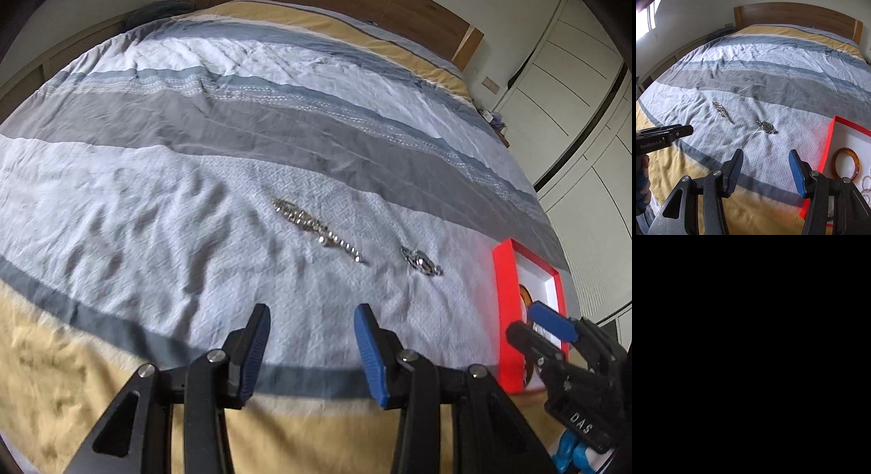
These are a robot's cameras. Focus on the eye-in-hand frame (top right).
**Question:** The striped bedspread near (781, 54) vs the surface at (704, 119), which is nearer the lens? Tell me briefly.
**Answer:** Pretty sure it's the surface at (704, 119).

**Question:** Is the surface at (749, 132) farther from the camera than the surface at (777, 192), or is it the other way around? Tell me briefly.
**Answer:** The surface at (749, 132), by depth.

**Question:** How far away does the surface at (753, 33) sit from the point where this was shot? Tell me briefly.
**Answer:** Its depth is about 99.0 centimeters.

**Question:** How far into the scene is the surface at (708, 138), counting from the camera? Tell me briefly.
**Answer:** About 23.7 centimeters from the camera.

**Question:** what is distance of the surface at (731, 76) to the camera
Tell me briefly.
**Answer:** It's about 39.4 centimeters away.

**Question:** Depth estimate for the surface at (816, 168), please. Tell me briefly.
**Answer:** Estimated at 16.4 centimeters.

**Question:** The surface at (777, 192) from the striped bedspread near (781, 54), distance? Tell me briefly.
**Answer:** About 60.7 centimeters apart.

